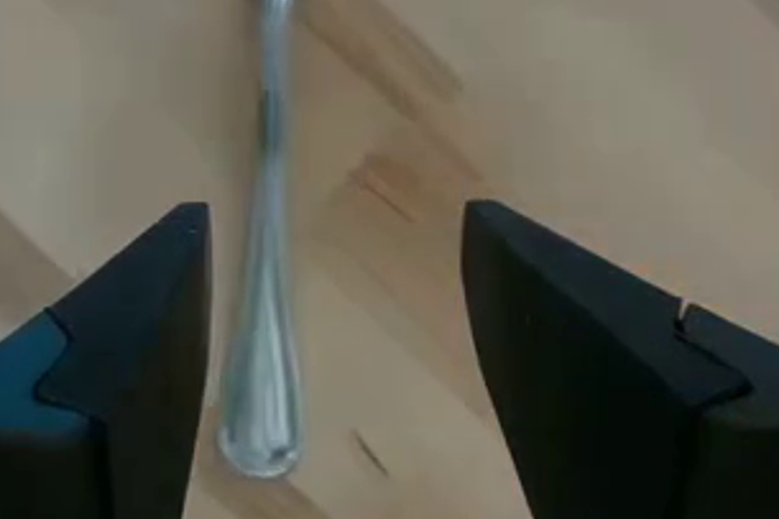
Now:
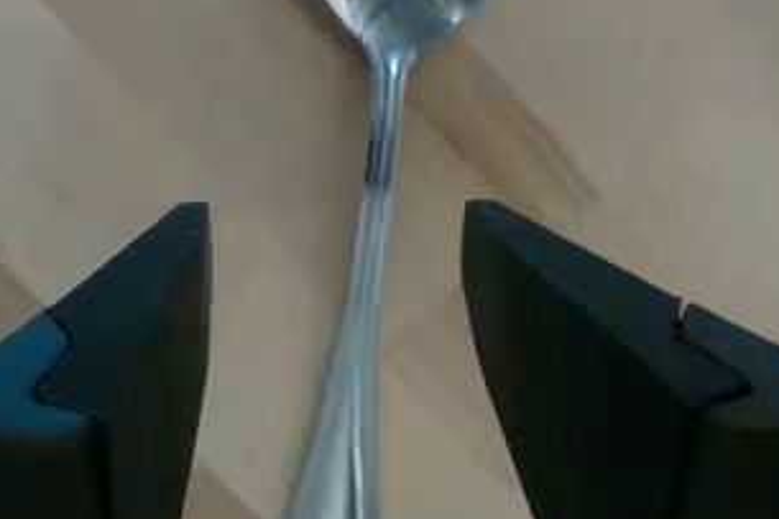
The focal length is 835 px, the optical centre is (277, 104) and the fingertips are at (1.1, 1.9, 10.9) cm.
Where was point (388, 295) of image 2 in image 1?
[294, 185]
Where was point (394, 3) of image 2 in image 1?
out of view
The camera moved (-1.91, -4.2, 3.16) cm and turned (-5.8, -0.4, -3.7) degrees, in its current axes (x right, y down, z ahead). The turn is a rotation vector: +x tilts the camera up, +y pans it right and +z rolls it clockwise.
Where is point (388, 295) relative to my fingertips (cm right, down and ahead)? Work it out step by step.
In image 1: (294, 185)
Lens distortion: small
Without the rotation = (294, 185) rotated by (5.8, 0.4, 3.7) degrees = (297, 101)
Disparity in y = 101 - 295 = -194 px
Pixels from centre = 101 - 104 = -3 px
Depth = (focal length * move down - pixels from centre * move ahead) / disparity = (835 * (-4.2) - (-3) * 3.16) / (-194) = (-3507 - (-9.48)) / (-194) = -3497.52 / (-194) = 18.0 cm
Right of the camera = (x - centre x) * depth / focal length = (388 - 277) * 18.0 / 835 = 2.4 cm
Down from the camera = (y - centre y) * depth / focal length = (295 - 104) * 18.0 / 835 = 4.1 cm
Offset = (right, down, depth) - fingertips = (2.4, 4.1, 18.0) - (1.1, 1.9, 10.9) = (1.3, 2.2, 7.1) cm
Between the fingers? no
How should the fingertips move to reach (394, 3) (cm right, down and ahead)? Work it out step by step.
In image 1: out of view, so can't triangulate
Depth by eye ~ 15.3 cm
Right of the camera = (x - centre x) * depth / focal length = (394 - 277) * 15.3 / 835 = 2.1 cm
Down from the camera = (y - centre y) * depth / focal length = (3 - 104) * 15.3 / 835 = -1.9 cm
Offset = (right, down, depth) - fingertips = (2.1, -1.9, 15.3) - (1.1, 1.9, 10.9) = (1.0, -3.8, 4.4) cm
Between the fingers? no
